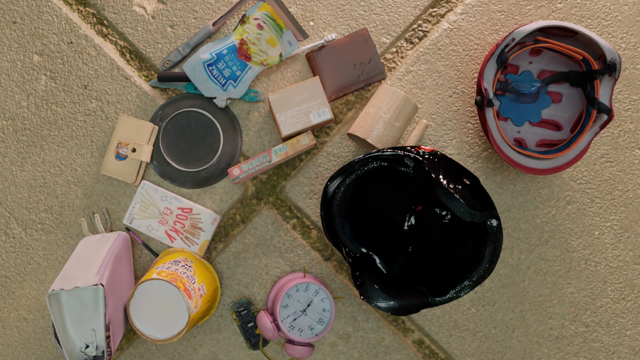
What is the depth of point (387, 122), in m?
0.867
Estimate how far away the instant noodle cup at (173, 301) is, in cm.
86.5
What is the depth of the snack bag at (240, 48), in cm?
91.9
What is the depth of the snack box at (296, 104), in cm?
90.2
